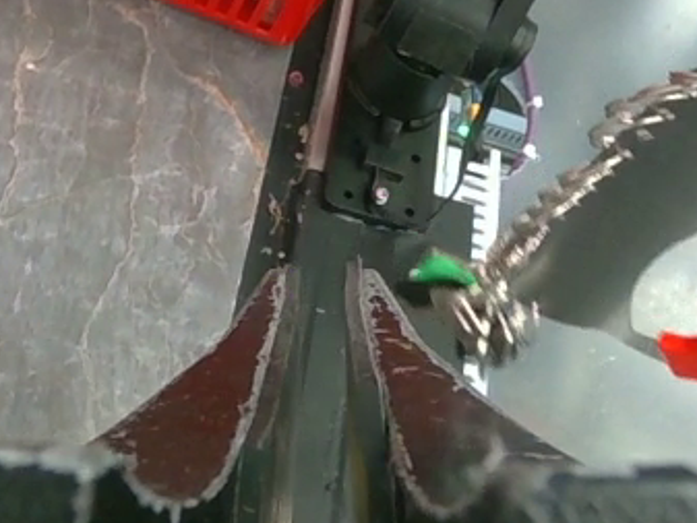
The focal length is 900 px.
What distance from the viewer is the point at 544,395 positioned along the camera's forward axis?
21.37 inches

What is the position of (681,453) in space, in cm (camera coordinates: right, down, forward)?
(20.2, 11.5, 55.8)

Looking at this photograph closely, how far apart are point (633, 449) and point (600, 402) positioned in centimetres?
3.3

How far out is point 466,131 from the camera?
1.980 feet

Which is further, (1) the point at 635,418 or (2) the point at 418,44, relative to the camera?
(1) the point at 635,418

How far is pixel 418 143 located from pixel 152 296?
0.656 ft

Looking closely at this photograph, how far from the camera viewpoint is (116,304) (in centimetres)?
48.3

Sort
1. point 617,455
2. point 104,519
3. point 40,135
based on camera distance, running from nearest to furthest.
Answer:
1. point 104,519
2. point 40,135
3. point 617,455

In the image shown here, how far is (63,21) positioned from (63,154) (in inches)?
3.71

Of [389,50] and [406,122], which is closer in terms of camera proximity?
[389,50]

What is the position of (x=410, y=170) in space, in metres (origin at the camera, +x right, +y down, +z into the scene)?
(0.039, -0.059, 0.568)

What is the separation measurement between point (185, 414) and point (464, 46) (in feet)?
1.362

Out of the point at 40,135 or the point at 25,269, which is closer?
the point at 25,269

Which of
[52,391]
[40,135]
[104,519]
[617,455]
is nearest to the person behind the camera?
[104,519]

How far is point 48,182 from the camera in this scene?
49.7 centimetres

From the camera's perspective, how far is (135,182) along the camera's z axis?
514 mm

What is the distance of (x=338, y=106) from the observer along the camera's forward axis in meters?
0.574

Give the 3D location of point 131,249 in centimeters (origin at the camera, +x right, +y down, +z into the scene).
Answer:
(-12.1, -0.8, 49.8)

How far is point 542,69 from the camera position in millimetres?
651

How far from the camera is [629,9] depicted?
2.326 ft

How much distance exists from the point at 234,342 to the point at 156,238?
0.411 metres

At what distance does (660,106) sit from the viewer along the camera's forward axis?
7.71 inches

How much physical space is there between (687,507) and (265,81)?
557mm
